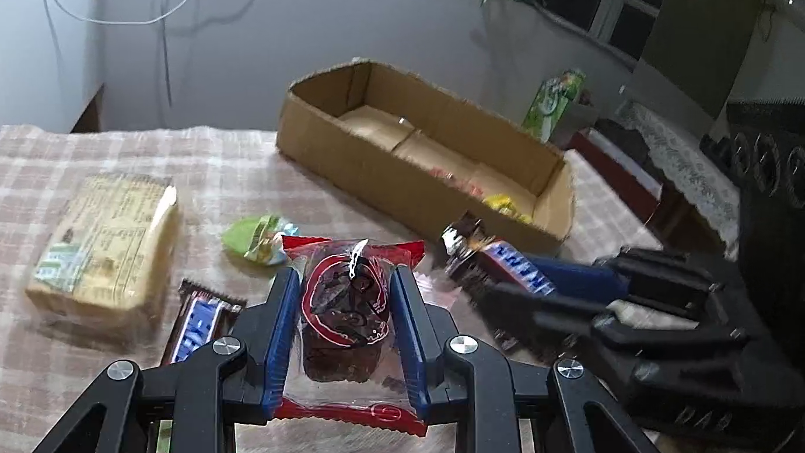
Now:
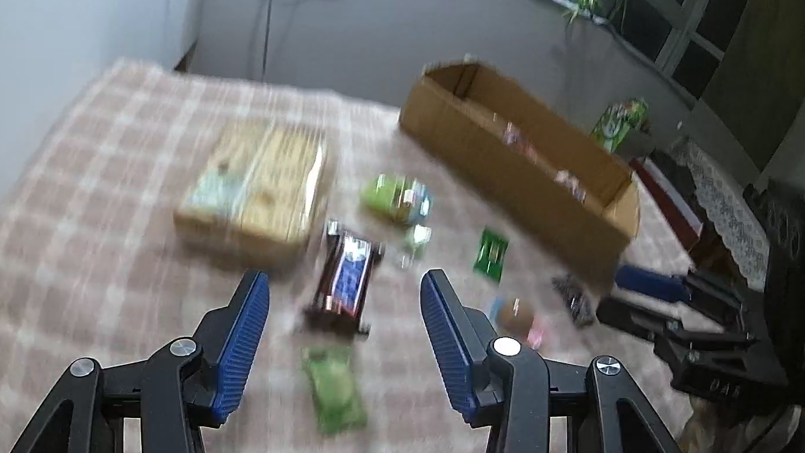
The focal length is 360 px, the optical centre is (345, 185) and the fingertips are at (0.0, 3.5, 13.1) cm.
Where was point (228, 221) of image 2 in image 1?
[68, 295]
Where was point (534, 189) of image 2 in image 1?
[432, 199]
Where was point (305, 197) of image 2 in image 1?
[145, 257]
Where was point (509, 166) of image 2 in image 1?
[399, 177]
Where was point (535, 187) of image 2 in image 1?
[433, 196]
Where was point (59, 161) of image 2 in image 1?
out of view
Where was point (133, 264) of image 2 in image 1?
[8, 341]
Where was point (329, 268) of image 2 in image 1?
[173, 335]
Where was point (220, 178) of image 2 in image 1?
[65, 247]
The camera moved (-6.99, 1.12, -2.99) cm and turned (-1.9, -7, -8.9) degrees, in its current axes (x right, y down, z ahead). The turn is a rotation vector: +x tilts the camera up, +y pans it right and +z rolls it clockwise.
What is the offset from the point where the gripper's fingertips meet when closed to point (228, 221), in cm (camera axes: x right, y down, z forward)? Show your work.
Match in image 1: (68, 295)
Lens distortion: too large to triangulate
Depth: about 18.7 cm
Right of the camera: about -6.3 cm
Down from the camera: about 1.9 cm
From the fingertips = (right, down, depth) - fingertips = (-6.3, 1.9, 18.7) - (0.0, 3.5, 13.1) = (-6.3, -1.6, 5.6) cm
Between the fingers? no
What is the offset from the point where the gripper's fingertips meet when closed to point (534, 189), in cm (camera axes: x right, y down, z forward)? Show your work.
Match in image 1: (432, 199)
Lens distortion: too large to triangulate
Depth: about 27.5 cm
Right of the camera: about 16.1 cm
Down from the camera: about 0.3 cm
From the fingertips = (right, down, depth) - fingertips = (16.1, 0.3, 27.5) - (0.0, 3.5, 13.1) = (16.1, -3.2, 14.4) cm
Between the fingers? no
